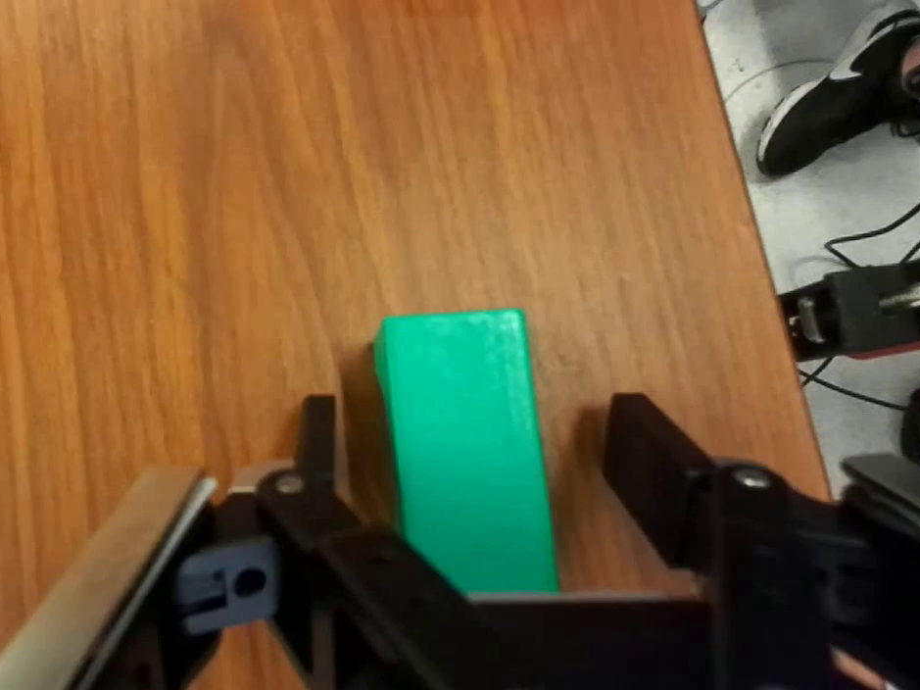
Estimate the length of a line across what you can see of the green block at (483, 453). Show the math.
Actual size ~ 3.1 cm
Endpoints: (396, 464), (541, 446)
Size in the image = sqrt((541 - 396)**2 + (464 - 446)**2) = 146 px
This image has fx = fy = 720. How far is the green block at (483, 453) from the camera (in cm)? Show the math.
Distance = focal length * actual size / size in the image = 720 * 3.1 / 146 = 15.3 cm
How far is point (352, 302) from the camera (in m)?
0.183
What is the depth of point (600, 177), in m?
0.190
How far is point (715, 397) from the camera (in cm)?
18.2
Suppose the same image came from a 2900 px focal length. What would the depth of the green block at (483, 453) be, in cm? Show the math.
Distance = focal length * actual size / size in the image = 2900 * 3.1 / 146 = 61.6 cm
